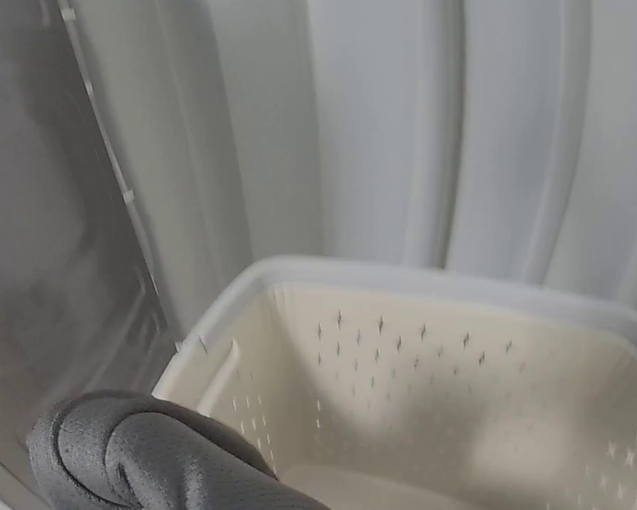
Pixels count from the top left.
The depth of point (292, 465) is 510 mm.
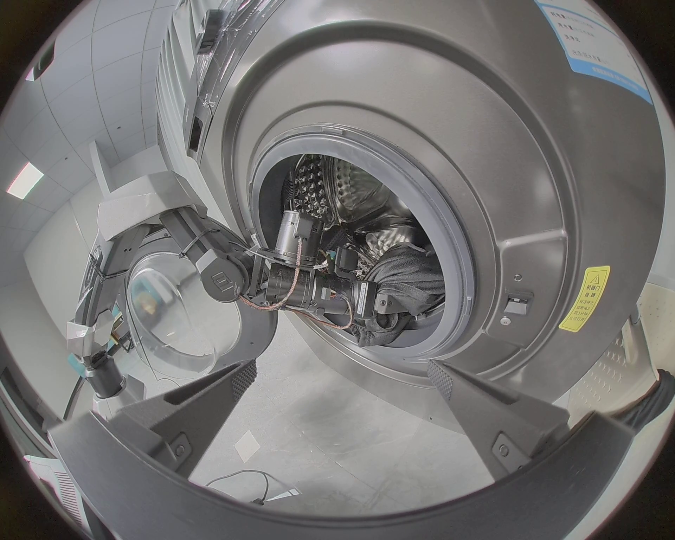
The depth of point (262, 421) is 502 mm.
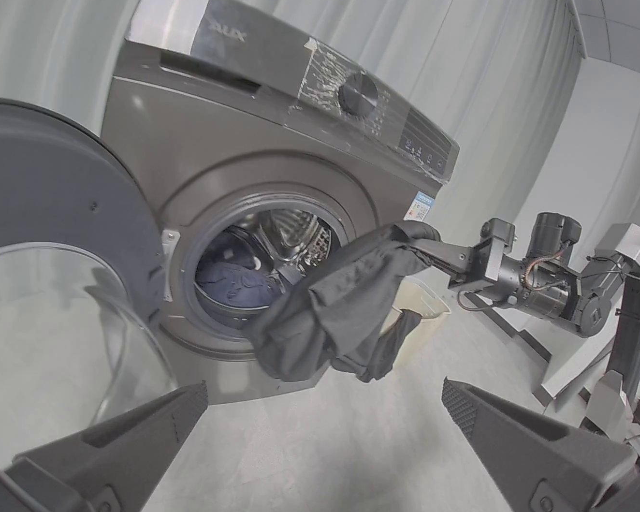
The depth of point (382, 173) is 418 mm.
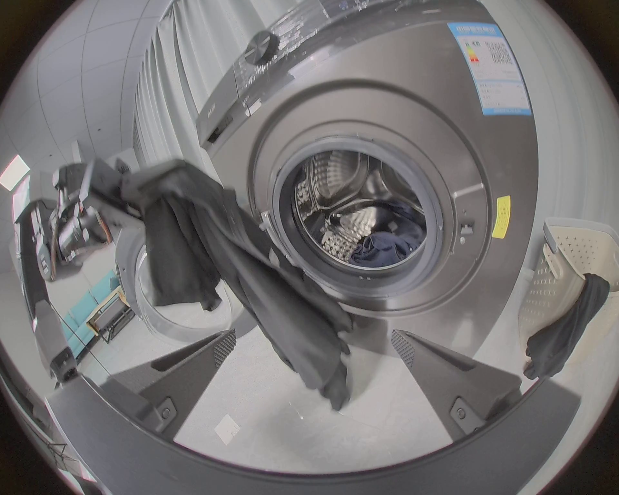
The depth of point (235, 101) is 221 mm.
